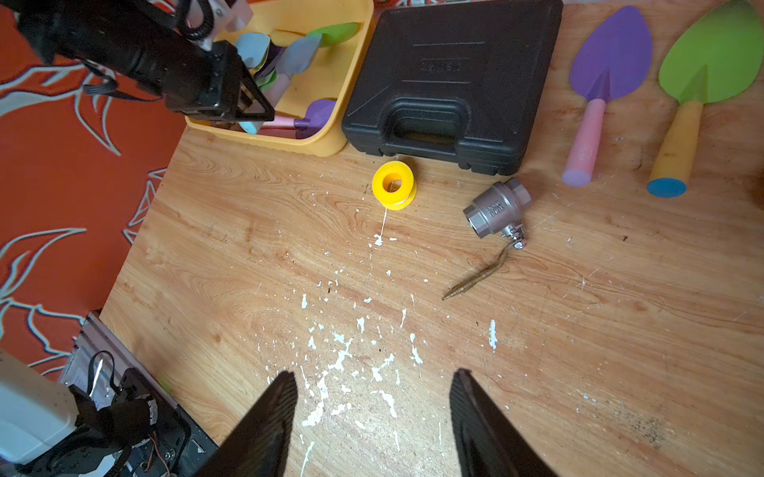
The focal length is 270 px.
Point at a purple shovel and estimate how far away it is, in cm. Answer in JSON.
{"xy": [611, 63], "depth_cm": 31.1}
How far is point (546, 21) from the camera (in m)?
0.292
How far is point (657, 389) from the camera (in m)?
0.239
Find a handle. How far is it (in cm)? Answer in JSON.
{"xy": [582, 156], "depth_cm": 27.2}
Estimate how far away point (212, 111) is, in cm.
31.2
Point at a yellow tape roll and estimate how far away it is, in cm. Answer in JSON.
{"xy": [394, 184], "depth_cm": 38.7}
